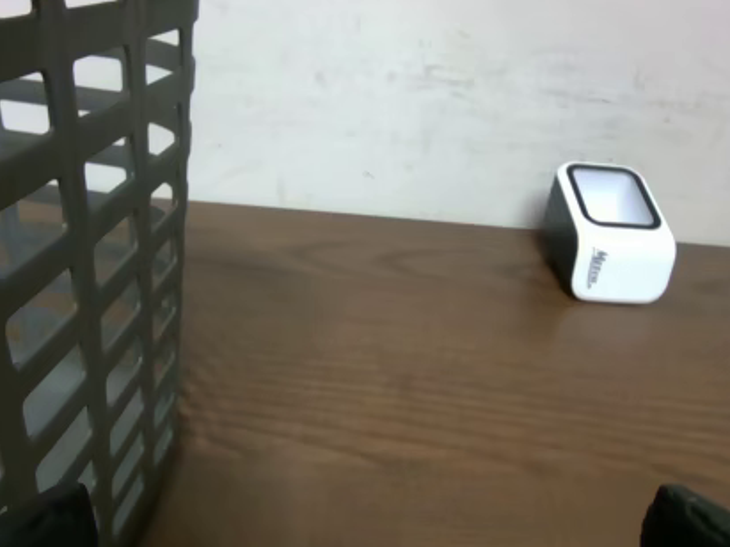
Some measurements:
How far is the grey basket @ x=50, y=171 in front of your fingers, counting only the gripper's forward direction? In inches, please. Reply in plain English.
Close to 2.2 in.
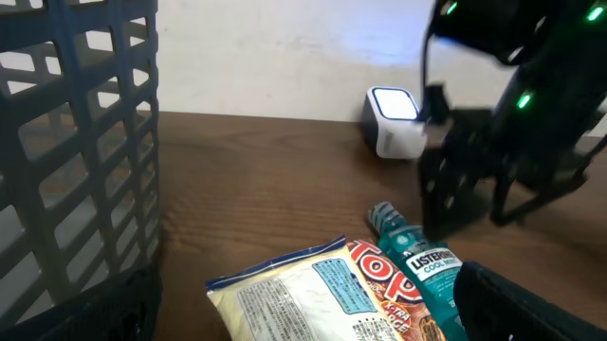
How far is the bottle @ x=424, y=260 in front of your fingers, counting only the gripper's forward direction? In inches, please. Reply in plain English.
Close to 5.8 in.
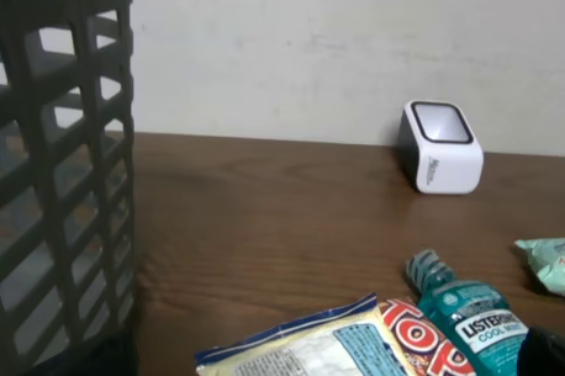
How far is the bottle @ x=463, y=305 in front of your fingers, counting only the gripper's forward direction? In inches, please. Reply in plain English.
Close to 6.4 in.
